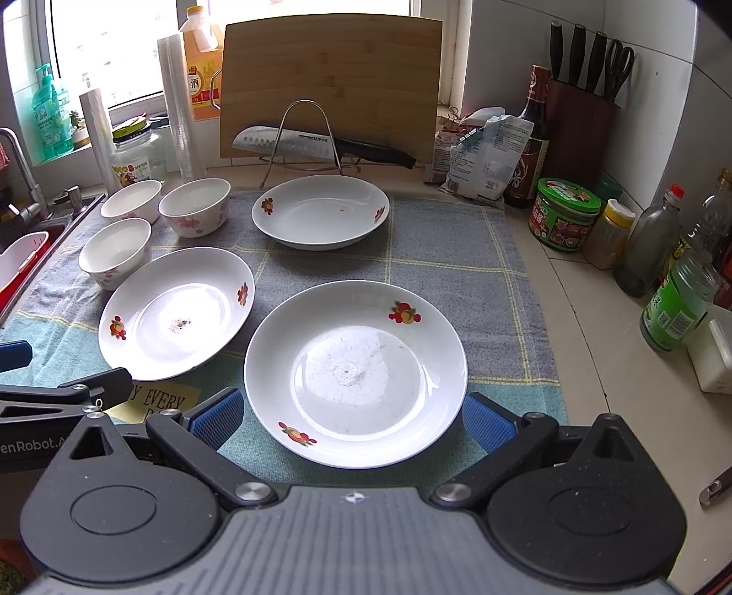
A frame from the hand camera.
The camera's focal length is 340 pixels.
Give me the range from the camera to the spot at (165, 363). (in mm)
288
Of the two, the spot at (173, 396) and the spot at (330, 147), which one is farther back?
spot at (330, 147)
Of the spot at (489, 83) and the knife block at (579, 124), which is a longer way from the camera?
spot at (489, 83)
depth check: the spot at (597, 177) vs the spot at (310, 413), which is farther
spot at (597, 177)
Give the depth of the spot at (365, 136) relative to the camera. (in mm)
470
Next, the distance between the knife block at (579, 124) and the spot at (310, 413). (in mm)
548
If you measured straight from the spot at (330, 147) to the spot at (597, 177) with a ruler, what would you get, in mm?
451
Now find how far the spot at (365, 136) is from the spot at (489, 83). (in mm)
245
